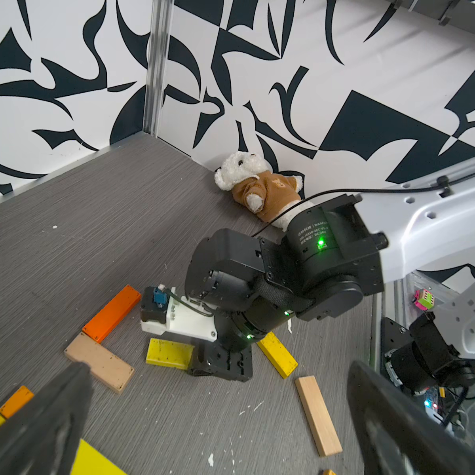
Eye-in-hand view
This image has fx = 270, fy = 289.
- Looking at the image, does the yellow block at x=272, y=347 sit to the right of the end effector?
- yes
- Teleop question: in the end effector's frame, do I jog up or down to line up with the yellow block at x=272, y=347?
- down
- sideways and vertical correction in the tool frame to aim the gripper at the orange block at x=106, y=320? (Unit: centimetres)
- left by 15.5 cm and down by 20.1 cm
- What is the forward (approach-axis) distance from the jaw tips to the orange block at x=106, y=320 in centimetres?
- 22.8 cm
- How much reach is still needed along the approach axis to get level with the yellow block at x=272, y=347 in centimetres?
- 24.1 cm
